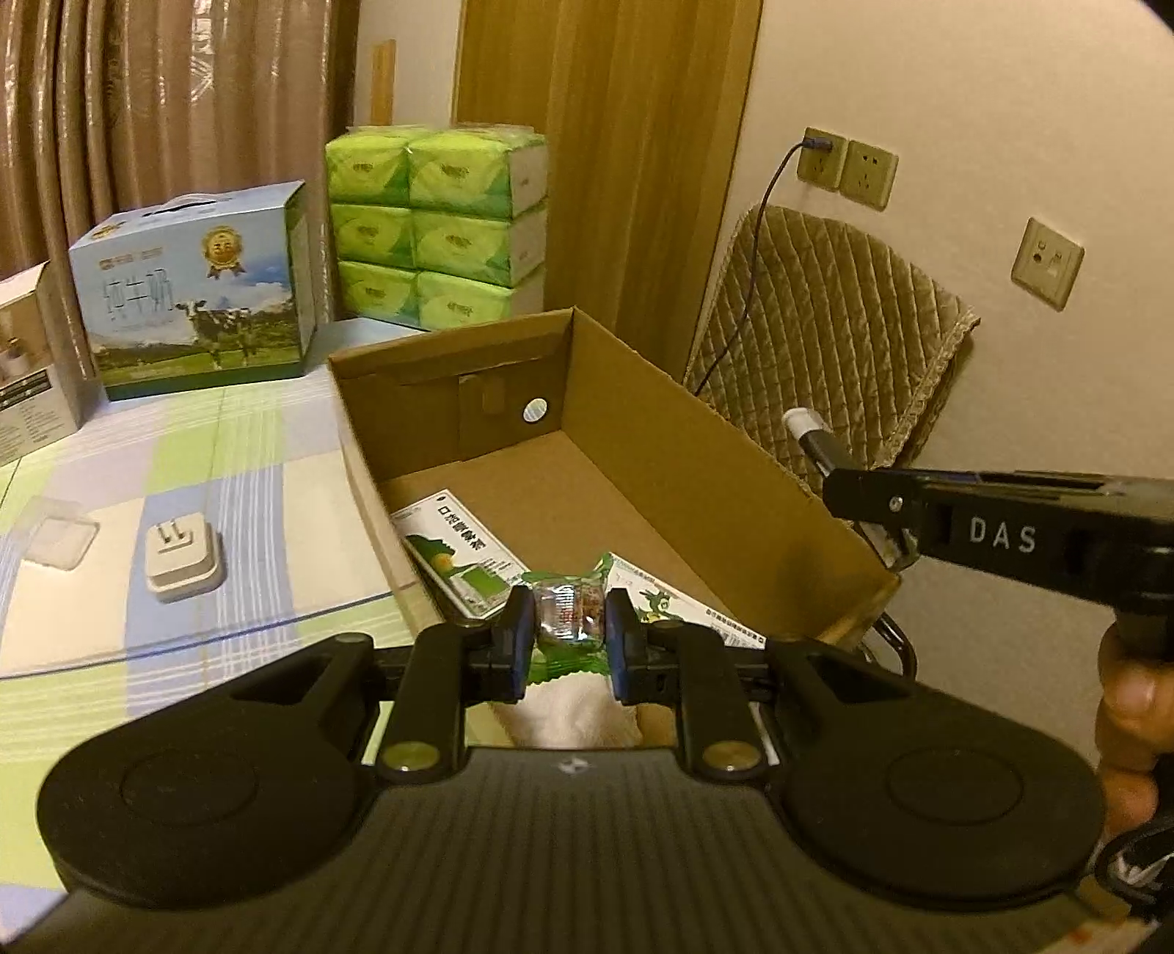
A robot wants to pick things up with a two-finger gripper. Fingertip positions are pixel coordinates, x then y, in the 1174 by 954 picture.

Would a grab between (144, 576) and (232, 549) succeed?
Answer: Yes

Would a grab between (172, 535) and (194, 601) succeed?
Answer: Yes

